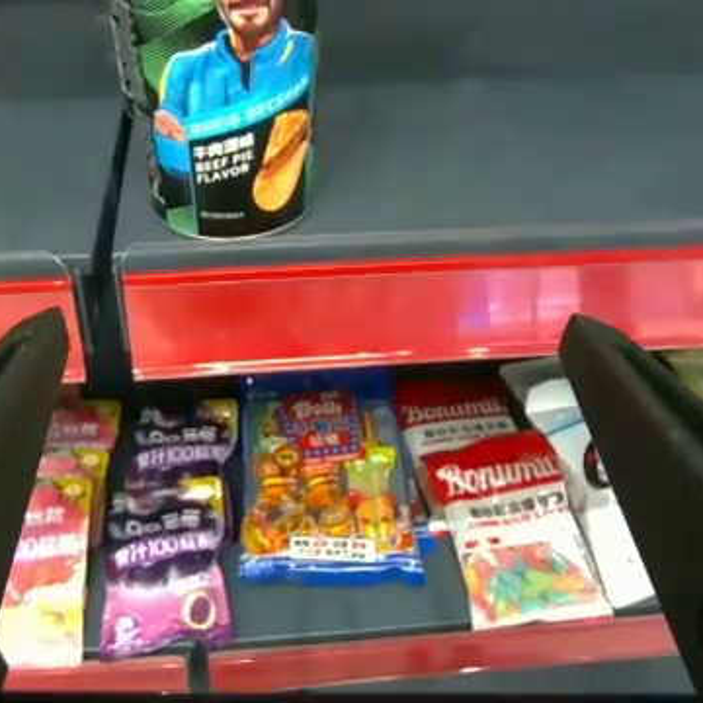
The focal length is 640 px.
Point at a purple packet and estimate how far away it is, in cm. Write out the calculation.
Pixel: (165, 608)
Edge pixels: (155, 491), (166, 643)
Size in pixels = √((166 − 155)² + (643 − 491)²) = 152 px
Physical size ≈ 14.0 cm
Distance from the camera = focal length × physical size / size in pixels = 640 × 14.0 / 152 = 58.9 cm
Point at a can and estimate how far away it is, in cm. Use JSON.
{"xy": [217, 55], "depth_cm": 19.6}
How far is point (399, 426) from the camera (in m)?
0.671
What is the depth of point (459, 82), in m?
0.335
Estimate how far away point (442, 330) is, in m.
0.243
